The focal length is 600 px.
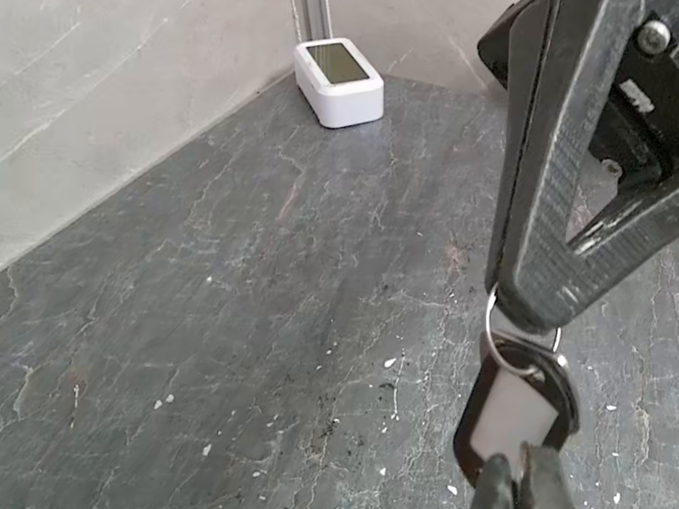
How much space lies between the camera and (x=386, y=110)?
72.6cm

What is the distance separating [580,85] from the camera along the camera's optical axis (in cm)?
11.2

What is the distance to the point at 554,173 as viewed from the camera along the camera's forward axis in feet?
0.37

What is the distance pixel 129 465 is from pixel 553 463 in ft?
1.30

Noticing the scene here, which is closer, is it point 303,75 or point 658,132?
point 658,132

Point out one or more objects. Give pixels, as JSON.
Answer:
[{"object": "key", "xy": [506, 422]}]

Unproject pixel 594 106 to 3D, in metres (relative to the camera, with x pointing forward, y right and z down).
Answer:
(0.113, 0.052, -0.028)

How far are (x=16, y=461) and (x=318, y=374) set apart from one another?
17.8cm

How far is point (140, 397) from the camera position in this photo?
0.48 m

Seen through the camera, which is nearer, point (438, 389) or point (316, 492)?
point (316, 492)

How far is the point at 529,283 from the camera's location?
110 mm

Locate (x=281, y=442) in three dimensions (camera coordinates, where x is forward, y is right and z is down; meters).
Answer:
(0.435, -0.029, 0.110)

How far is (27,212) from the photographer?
2.073 feet

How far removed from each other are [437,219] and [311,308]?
0.14 metres

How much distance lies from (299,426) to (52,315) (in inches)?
8.86

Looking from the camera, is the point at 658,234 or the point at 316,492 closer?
the point at 658,234

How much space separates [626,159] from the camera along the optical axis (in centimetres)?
14.3

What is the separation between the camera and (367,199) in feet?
1.98
